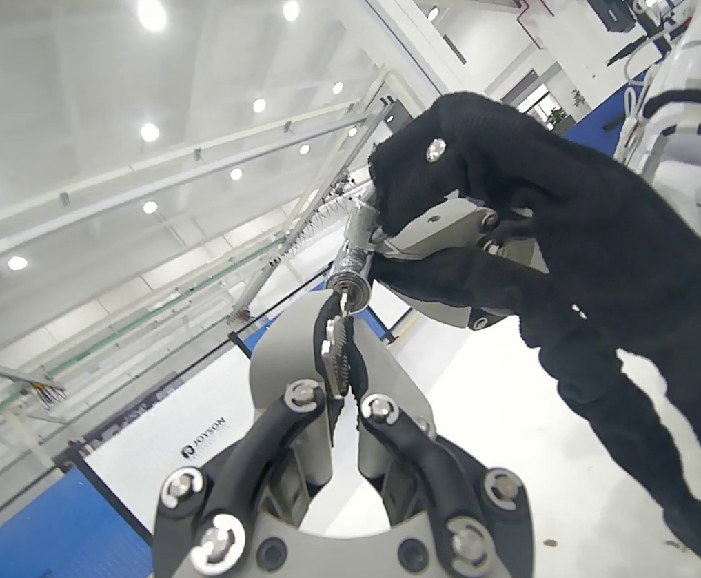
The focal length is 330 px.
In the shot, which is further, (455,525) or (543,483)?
(543,483)

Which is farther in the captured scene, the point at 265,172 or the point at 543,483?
the point at 265,172

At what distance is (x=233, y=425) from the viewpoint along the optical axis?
260.0cm

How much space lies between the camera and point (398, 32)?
4884mm

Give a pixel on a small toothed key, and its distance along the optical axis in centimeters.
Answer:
(338,358), 11.0 centimeters

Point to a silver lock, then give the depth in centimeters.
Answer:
(354, 262), 13.9 centimeters

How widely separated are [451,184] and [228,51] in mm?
4832

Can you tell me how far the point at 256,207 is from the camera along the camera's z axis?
631.0 centimetres

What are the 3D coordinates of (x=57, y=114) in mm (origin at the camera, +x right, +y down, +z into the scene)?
(-2680, -1617, 2949)

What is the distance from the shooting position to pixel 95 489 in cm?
199.2

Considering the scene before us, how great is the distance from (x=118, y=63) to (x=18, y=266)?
251.5 centimetres

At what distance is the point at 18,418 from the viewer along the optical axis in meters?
3.970

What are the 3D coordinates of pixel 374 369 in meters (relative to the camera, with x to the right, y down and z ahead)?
(0.007, 0.025, 0.101)

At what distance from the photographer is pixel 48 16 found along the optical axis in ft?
7.987

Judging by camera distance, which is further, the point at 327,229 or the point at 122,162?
the point at 327,229

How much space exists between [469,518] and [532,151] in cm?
9.6

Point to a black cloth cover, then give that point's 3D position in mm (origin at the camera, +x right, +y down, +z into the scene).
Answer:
(614, 284), at (74, -1, 90)

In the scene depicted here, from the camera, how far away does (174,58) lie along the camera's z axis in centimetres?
347.4

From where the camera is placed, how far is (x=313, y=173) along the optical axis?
6.789 m

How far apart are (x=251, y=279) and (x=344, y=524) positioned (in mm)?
6327
